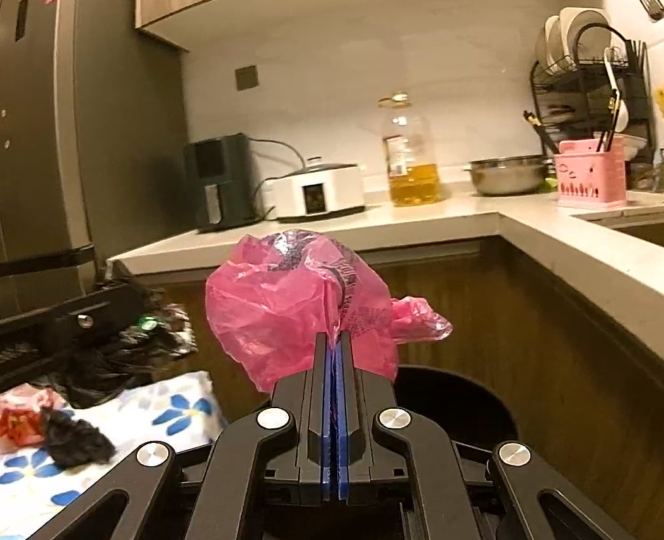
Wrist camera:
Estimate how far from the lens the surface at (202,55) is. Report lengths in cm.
About 128.4 centimeters.
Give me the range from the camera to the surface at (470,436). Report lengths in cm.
It's about 30.9 centimeters away.
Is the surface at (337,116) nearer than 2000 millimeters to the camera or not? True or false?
true
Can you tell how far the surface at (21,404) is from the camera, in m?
About 0.326 meters from the camera.
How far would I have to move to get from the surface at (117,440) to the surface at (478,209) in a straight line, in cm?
Somewhere around 80.4 centimeters.
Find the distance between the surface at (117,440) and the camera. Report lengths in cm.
That's 39.6 centimeters.
